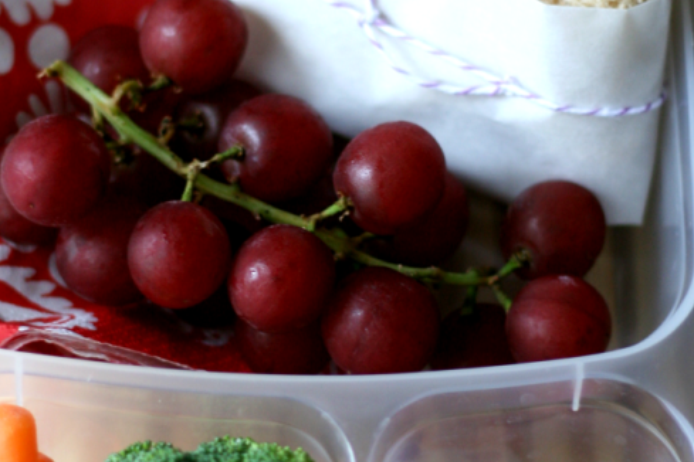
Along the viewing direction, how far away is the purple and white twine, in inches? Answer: 15.0 inches
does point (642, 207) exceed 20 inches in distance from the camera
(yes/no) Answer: no
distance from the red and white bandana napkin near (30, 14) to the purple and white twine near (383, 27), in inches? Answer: 3.4 inches
